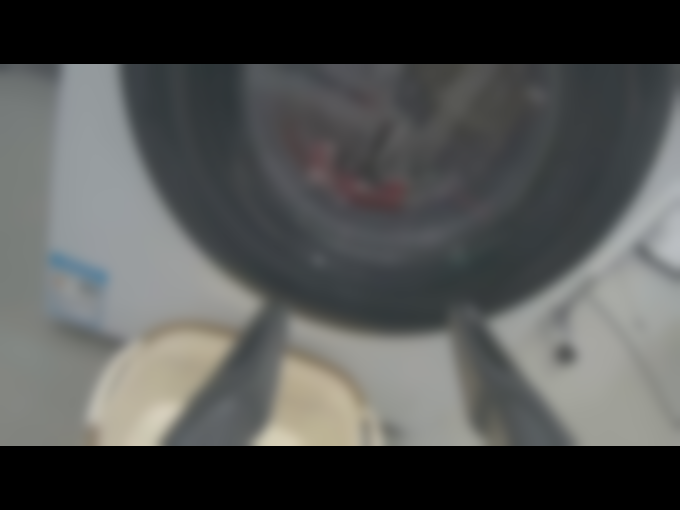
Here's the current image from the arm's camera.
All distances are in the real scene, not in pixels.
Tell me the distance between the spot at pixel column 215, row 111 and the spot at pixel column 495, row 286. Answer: Approx. 32.2 cm.
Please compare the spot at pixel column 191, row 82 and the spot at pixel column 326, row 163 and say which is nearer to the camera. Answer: The spot at pixel column 191, row 82.
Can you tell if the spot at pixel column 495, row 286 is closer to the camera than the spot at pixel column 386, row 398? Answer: Yes.
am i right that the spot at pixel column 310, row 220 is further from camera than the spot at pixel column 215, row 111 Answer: Yes.
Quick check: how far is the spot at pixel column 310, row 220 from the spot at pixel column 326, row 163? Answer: Approx. 6.3 cm.
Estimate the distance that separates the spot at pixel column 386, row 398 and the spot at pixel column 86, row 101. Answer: Approx. 49.8 cm.
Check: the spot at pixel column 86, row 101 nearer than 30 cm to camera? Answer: No.
